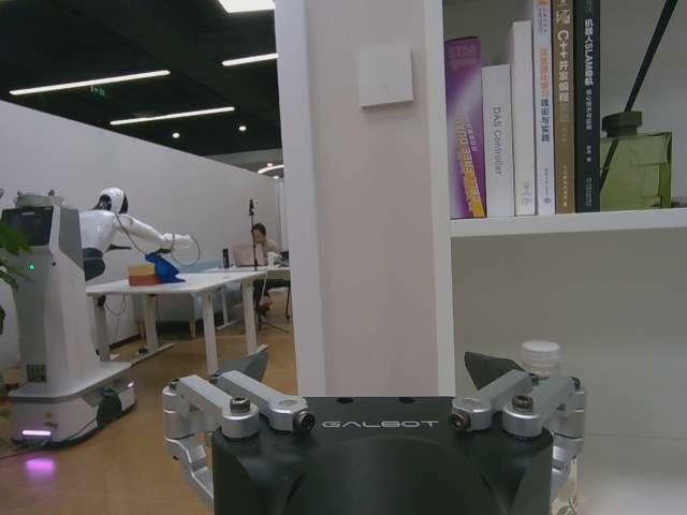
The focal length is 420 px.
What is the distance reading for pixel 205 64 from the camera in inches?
233.48

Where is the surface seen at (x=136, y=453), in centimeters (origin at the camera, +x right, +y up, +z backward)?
(-102.7, -95.2, -210.2)

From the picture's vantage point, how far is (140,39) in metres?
5.128

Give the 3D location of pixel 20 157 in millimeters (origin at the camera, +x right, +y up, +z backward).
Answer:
(-2562, 841, -3361)

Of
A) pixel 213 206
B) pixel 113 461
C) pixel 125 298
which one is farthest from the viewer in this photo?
pixel 213 206

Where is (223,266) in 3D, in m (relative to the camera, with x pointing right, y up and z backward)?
(-1.253, -0.041, -4.456)

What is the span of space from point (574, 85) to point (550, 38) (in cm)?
5.7

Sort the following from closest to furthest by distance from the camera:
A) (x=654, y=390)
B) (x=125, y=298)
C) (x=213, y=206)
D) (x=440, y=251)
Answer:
(x=440, y=251)
(x=654, y=390)
(x=125, y=298)
(x=213, y=206)

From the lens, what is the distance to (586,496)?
0.514 meters

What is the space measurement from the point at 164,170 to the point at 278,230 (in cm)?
222.5

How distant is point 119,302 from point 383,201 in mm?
4063

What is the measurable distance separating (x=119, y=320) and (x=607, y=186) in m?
4.408

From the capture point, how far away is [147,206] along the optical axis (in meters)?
4.553

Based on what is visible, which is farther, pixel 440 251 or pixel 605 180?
pixel 605 180

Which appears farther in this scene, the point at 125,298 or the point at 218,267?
the point at 218,267

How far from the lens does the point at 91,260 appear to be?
2479 millimetres

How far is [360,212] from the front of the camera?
708 mm

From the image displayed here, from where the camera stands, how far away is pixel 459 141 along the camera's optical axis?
485mm

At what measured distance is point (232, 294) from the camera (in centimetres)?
510.3

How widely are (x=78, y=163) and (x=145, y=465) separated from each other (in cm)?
298.5

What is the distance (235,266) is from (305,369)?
3.913 meters

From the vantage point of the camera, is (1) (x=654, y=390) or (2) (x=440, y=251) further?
(1) (x=654, y=390)

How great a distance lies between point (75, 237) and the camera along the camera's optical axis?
2309 millimetres
